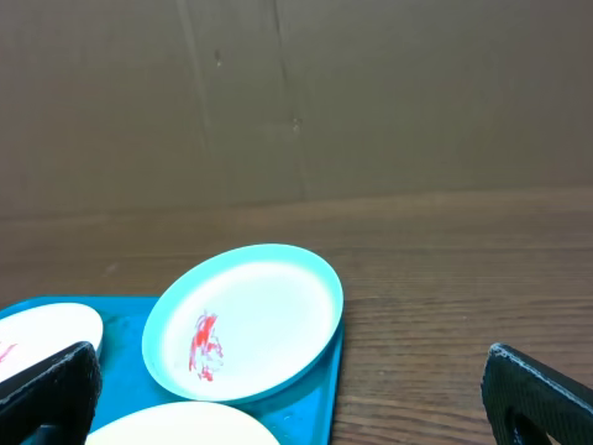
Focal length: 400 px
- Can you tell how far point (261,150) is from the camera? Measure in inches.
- 24.9 in or so.
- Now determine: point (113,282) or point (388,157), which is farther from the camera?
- Looks like point (388,157).
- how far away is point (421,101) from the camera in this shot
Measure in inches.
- Roughly 21.6 in from the viewpoint.
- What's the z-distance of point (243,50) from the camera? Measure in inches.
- Roughly 22.6 in.
